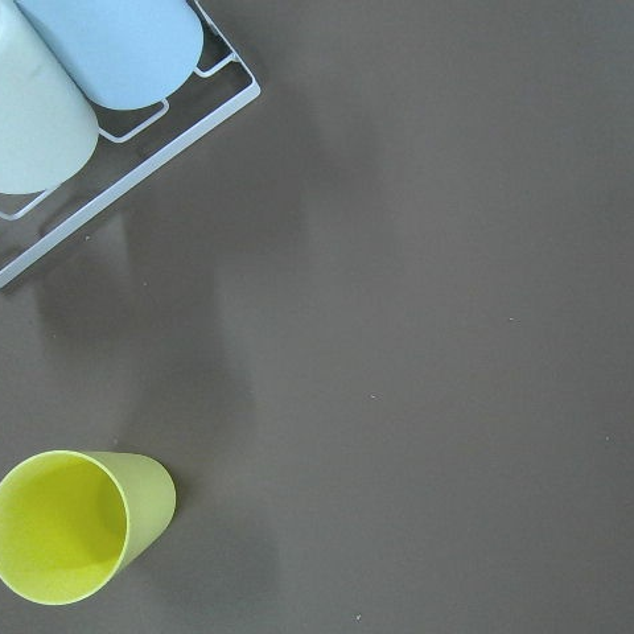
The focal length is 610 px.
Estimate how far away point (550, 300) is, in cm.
39.4
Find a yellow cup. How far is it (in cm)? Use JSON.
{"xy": [68, 522], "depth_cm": 35.9}
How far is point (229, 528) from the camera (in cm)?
38.7
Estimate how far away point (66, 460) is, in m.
0.336
